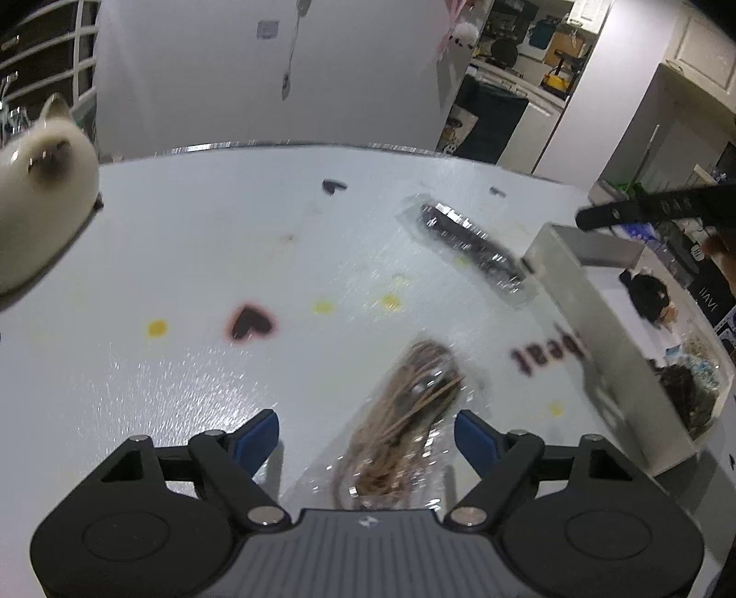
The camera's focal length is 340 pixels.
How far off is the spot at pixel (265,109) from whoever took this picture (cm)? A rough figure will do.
The camera sees the spot at pixel (265,109) at a depth of 81 centimeters.

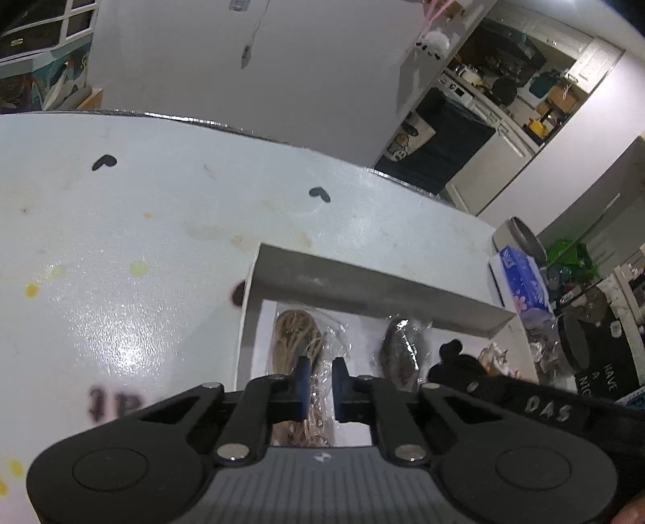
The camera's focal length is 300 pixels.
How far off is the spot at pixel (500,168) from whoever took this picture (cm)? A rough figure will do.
The camera sees the spot at pixel (500,168) at a depth of 165 centimeters.

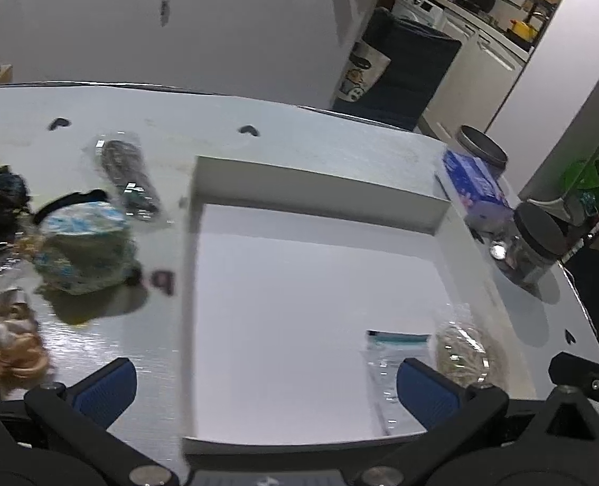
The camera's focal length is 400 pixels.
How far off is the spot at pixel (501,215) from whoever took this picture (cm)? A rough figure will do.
The camera sees the spot at pixel (501,215) at a depth of 53 centimeters.

